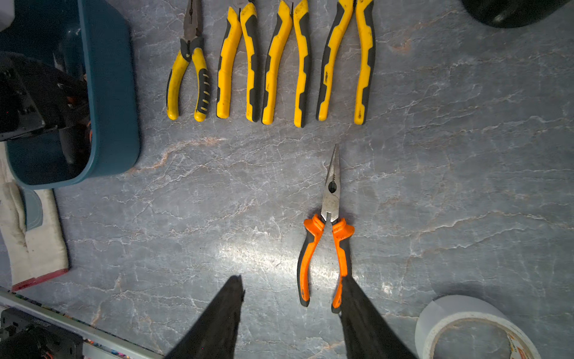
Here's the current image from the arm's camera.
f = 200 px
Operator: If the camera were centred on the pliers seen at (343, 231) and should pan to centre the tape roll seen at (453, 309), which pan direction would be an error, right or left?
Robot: left
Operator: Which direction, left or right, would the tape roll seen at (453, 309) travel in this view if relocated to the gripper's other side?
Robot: left
